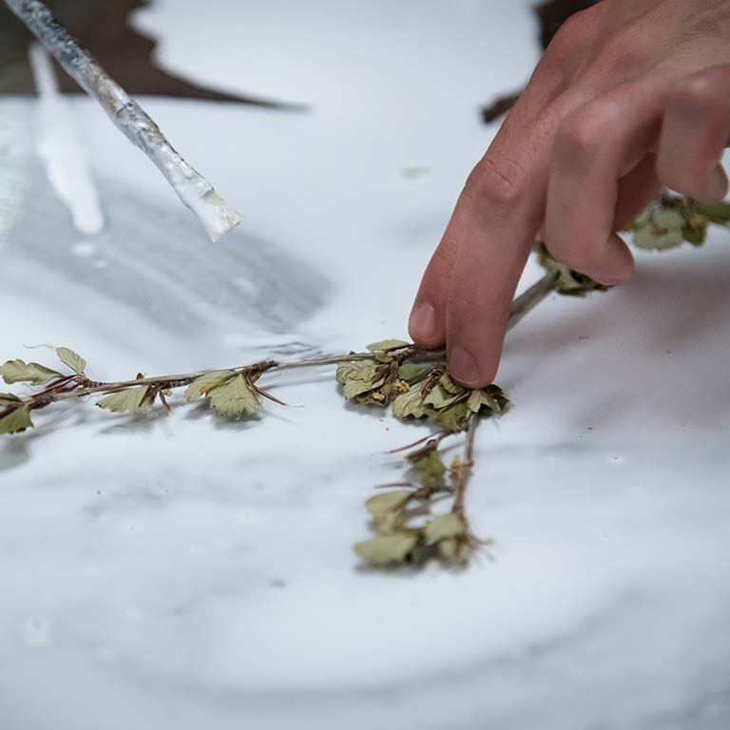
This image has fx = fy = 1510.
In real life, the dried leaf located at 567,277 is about 2.7 centimetres long.
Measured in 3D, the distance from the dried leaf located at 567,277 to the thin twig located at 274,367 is 11.1 centimetres.
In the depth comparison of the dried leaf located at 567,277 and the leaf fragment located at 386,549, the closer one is the leaf fragment.
